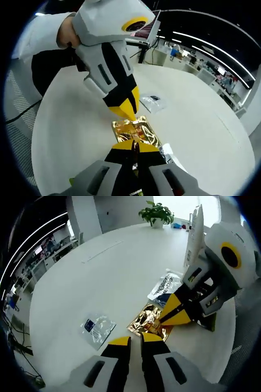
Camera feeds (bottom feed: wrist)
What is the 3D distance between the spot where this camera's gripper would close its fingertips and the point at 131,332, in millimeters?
16

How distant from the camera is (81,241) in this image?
1.299 meters

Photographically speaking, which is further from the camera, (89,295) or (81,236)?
(81,236)

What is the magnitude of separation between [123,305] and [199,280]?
0.459ft

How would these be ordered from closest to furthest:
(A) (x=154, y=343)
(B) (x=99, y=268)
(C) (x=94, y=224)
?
1. (A) (x=154, y=343)
2. (B) (x=99, y=268)
3. (C) (x=94, y=224)

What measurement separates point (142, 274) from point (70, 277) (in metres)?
0.278

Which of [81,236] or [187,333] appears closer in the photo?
[187,333]

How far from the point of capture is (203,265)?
84 mm

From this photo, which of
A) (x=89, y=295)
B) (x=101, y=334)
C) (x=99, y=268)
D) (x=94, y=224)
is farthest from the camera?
(x=94, y=224)

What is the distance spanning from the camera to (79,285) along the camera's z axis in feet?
0.759

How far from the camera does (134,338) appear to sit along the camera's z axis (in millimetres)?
127

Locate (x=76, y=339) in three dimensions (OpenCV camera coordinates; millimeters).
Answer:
(-114, 92, 131)

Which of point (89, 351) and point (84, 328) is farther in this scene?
point (84, 328)

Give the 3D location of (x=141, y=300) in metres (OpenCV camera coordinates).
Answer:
(0.016, 0.014, 0.170)

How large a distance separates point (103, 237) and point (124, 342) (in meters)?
0.849

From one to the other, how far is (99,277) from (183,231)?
99.5 cm

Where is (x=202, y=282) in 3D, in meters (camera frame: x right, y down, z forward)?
(0.098, -0.016, 0.090)

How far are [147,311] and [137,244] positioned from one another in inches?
13.98

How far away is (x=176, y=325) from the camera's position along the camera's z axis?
0.128m

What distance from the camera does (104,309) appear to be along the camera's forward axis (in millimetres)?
168

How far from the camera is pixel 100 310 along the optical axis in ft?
0.548

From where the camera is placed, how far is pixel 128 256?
29.3 cm

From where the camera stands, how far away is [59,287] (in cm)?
25.1

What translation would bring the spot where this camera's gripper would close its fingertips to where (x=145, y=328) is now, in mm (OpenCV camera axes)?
(24, 7, 9)

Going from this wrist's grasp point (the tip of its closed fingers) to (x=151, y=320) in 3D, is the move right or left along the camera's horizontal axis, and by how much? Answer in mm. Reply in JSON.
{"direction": "right", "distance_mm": 35}

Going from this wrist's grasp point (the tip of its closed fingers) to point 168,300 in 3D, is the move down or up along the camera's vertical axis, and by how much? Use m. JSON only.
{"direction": "up", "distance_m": 0.040}

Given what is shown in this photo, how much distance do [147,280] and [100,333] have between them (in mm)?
152
